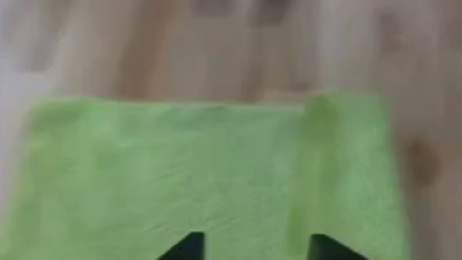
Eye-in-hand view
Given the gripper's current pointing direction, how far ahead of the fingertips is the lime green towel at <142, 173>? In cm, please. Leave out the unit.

15.8

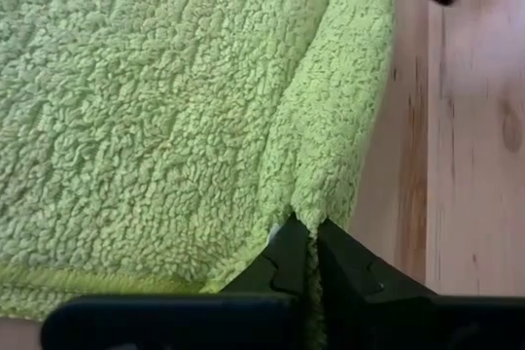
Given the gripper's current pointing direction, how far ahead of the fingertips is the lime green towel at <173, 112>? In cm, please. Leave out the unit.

1.6

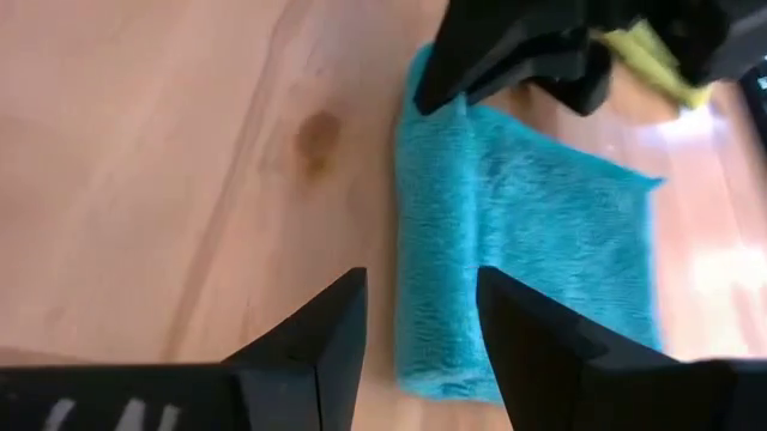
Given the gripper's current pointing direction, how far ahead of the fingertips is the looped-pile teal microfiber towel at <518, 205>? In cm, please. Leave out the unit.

9.7

